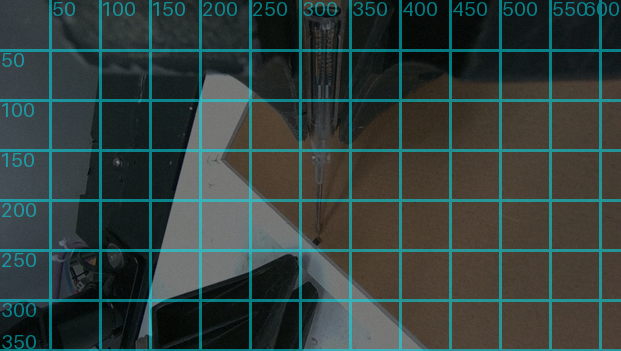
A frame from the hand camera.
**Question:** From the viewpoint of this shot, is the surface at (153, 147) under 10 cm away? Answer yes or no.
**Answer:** No.

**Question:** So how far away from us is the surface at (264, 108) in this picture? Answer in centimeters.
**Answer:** I'd estimate 20.9 cm.

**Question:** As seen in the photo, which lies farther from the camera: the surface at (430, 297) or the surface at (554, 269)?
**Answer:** That's the surface at (430, 297).

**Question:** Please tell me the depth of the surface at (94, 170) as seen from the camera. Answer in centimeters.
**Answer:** That's 34.9 cm.

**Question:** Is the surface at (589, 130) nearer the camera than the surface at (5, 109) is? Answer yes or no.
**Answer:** Yes.

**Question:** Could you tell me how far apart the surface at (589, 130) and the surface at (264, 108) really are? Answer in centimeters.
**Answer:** roughly 16.9 cm

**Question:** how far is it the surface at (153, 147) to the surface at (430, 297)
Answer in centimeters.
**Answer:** About 26.4 cm.

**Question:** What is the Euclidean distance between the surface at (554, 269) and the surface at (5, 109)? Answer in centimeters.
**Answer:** Somewhere around 62.8 cm.

